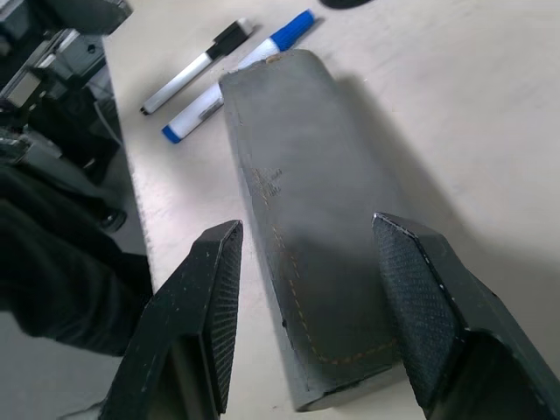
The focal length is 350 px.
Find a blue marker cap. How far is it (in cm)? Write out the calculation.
Position in the image: (284, 37)
Edge pixels: (276, 44), (313, 16)
Span in the image = √((313 − 276)² + (44 − 16)²) = 46 px
Actual span ≈ 3.0 cm
Distance = focal length × actual span ÷ span in the image = 350 × 3.0 ÷ 46 = 22.8 cm
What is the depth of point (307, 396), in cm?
8.8
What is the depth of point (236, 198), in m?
0.189
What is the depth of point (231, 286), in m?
0.085
